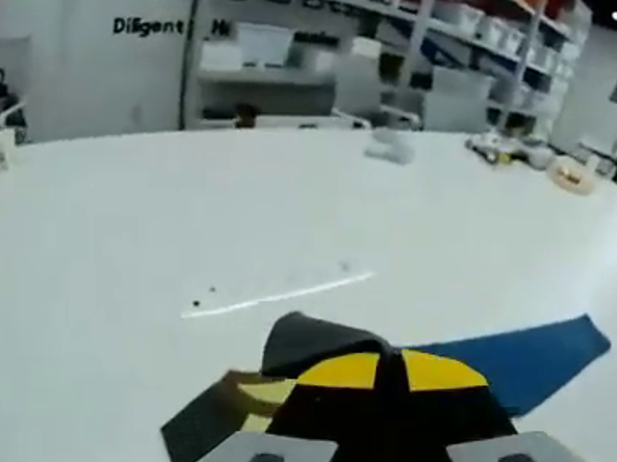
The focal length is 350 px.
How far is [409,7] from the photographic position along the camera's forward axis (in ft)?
7.255

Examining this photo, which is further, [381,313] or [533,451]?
[381,313]

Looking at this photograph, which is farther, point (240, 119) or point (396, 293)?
point (240, 119)

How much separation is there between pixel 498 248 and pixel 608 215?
0.670 m

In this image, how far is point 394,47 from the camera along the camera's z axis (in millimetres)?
2576

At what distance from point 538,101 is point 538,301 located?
3.974 meters

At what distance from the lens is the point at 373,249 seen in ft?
1.858

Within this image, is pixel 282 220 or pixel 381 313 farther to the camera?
pixel 282 220

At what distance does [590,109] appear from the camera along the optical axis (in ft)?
11.588

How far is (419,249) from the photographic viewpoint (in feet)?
1.910

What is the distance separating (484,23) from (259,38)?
1941 millimetres

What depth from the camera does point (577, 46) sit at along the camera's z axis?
3.078 meters

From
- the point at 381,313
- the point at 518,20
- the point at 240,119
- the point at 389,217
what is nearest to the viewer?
the point at 381,313

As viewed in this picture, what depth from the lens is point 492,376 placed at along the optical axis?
14.08 inches

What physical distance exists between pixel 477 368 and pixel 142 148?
799 mm

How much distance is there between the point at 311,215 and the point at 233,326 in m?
0.285

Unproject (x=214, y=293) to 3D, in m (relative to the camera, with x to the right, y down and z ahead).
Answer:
(-0.126, 0.082, 0.439)

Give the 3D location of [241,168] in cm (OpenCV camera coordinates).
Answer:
(-14.8, -13.1, 73.8)

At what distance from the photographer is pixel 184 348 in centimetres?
36.1

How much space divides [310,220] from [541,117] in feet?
14.989

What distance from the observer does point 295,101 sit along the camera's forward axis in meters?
2.590

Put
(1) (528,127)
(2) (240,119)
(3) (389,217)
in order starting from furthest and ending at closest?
(1) (528,127) → (2) (240,119) → (3) (389,217)

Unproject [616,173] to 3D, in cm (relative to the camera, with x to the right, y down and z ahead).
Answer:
(174.9, -30.1, 139.0)
